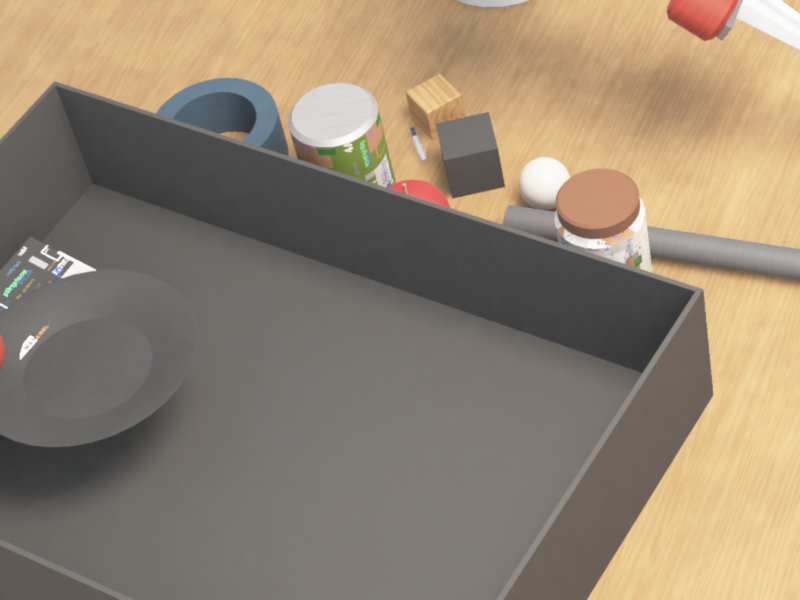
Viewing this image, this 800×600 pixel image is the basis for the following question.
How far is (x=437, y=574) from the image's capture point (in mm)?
1578

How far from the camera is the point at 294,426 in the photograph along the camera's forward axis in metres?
1.693

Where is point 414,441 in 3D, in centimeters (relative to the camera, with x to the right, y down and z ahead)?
(1.1, 10.7, 166.3)

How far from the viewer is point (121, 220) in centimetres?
187.8

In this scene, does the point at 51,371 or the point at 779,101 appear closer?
the point at 51,371

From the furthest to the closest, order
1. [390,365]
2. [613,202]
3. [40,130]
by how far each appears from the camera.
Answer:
1. [40,130]
2. [390,365]
3. [613,202]

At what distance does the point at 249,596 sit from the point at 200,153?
1.276 ft

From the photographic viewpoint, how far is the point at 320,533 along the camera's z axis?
1620 millimetres

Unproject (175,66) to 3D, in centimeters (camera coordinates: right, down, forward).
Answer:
(-20.5, -21.4, 200.6)

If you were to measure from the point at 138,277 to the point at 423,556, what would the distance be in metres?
0.330

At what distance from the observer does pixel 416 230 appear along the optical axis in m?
1.696

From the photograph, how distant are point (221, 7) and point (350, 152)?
14.21 inches

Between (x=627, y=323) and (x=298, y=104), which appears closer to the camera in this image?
(x=627, y=323)

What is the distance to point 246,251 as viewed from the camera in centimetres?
182.8

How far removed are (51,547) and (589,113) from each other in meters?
0.591

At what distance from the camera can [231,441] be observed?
1693mm

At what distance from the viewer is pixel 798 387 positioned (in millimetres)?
1640
